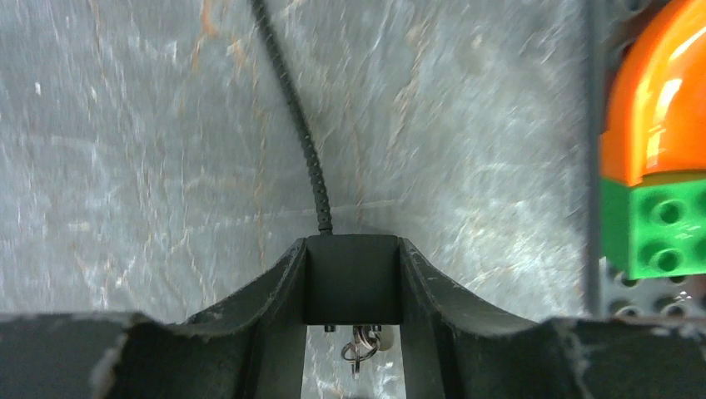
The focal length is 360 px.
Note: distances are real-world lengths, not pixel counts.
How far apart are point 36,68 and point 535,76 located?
0.21 meters

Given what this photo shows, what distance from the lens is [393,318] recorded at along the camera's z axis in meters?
0.12

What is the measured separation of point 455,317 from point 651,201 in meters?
0.08

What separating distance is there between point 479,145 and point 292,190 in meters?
0.08

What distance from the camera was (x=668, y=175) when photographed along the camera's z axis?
0.370 ft

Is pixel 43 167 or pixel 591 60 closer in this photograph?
pixel 591 60

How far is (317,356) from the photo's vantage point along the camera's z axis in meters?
0.18

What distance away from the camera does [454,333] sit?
0.188 feet

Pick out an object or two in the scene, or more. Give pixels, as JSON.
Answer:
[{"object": "small black cable lock", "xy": [350, 278]}]

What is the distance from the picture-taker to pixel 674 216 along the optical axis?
0.359 feet

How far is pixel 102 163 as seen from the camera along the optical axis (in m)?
0.17

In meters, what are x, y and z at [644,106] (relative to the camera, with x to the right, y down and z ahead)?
(0.085, -0.028, 0.106)

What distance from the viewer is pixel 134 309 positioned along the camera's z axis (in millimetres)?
184

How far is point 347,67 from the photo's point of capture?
14.0 cm

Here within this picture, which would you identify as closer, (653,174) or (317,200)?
(653,174)

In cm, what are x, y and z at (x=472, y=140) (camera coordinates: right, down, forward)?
(4.5, -2.4, 14.1)

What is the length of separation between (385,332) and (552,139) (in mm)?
106

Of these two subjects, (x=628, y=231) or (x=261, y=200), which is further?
(x=261, y=200)
